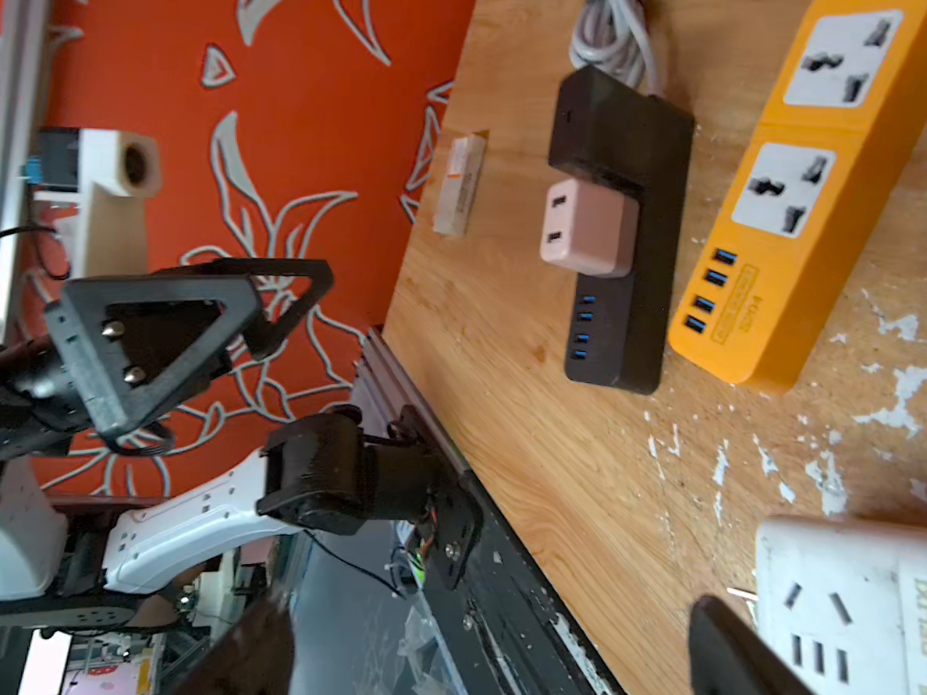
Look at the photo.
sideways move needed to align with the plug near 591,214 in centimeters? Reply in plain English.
From here, 5 cm to the right.
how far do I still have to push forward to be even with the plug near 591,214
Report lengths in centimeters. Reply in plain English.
21 cm along the approach axis.
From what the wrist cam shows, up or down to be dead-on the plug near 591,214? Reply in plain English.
Shift up, then it points at the plug near 591,214.
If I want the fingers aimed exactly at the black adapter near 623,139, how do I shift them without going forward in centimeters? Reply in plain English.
Translate 7 cm to the right and 5 cm up.
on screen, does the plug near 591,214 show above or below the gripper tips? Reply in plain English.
In the image, the plug near 591,214 is above the gripper tips.
